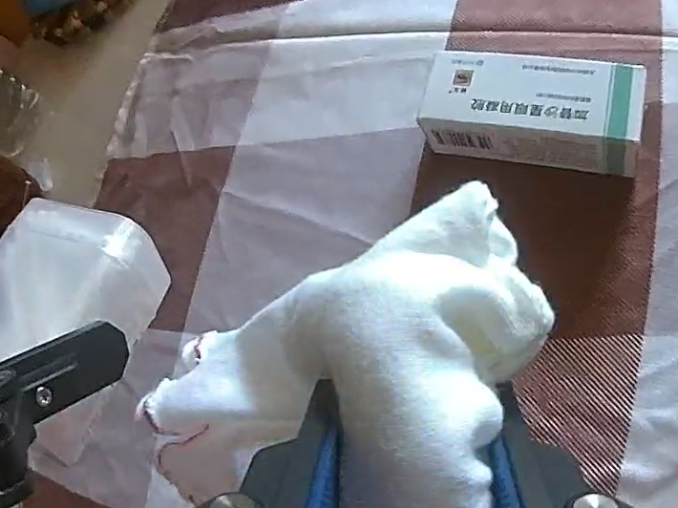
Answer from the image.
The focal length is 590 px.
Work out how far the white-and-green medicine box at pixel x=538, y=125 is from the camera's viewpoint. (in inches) 8.8 inches
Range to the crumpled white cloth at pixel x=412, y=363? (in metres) 0.096 metres
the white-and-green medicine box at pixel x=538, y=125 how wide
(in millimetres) 46 millimetres
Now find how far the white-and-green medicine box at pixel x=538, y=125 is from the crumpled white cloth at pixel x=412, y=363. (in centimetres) 15.2 centimetres
